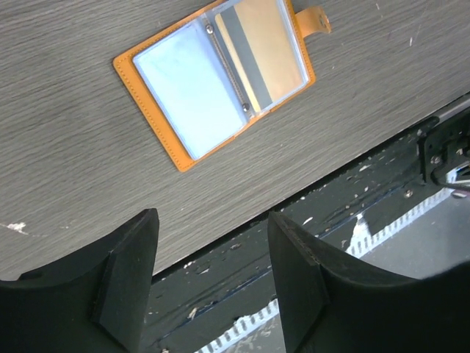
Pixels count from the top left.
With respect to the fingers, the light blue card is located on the left.
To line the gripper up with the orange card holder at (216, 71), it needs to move 0.3 cm right.
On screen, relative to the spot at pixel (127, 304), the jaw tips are higher.
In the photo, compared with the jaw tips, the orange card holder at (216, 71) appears higher.
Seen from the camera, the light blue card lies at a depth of 24.3 cm.
